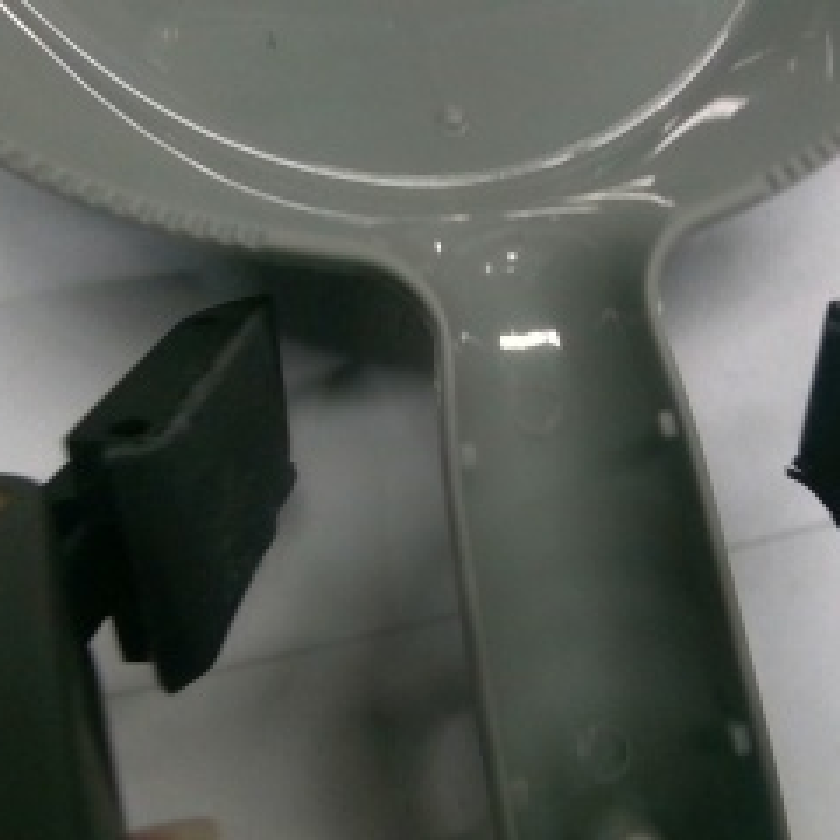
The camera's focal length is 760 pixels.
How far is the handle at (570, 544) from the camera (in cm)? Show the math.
Physical size ~ 3.0 cm
Edge pixels: (462, 565), (713, 517)
Size in pixels = sqrt((713 - 462)**2 + (565 - 517)**2) = 256 px
Distance from the camera = focal length * physical size / size in pixels = 760 * 3.0 / 256 = 8.9 cm
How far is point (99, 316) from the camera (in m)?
0.110
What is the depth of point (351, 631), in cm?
11.0
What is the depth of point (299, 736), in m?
0.107
